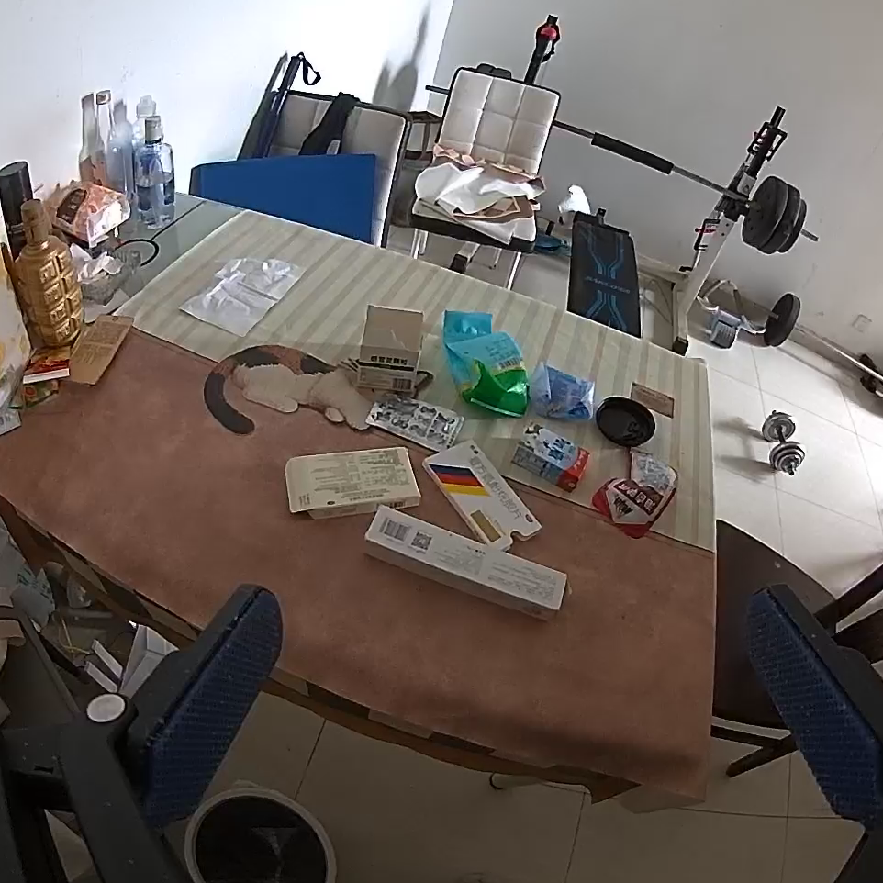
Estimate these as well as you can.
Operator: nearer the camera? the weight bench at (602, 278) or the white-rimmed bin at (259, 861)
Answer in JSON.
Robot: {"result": "white-rimmed bin"}
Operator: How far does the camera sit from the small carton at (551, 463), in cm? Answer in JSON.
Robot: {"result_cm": 67.5}
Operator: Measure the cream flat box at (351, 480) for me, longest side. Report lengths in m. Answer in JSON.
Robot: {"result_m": 0.145}
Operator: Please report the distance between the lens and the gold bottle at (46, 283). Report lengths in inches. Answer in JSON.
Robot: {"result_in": 20.6}
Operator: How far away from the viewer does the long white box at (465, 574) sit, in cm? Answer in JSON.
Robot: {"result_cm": 53.9}
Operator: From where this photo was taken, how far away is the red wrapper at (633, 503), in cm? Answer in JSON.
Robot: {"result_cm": 66.8}
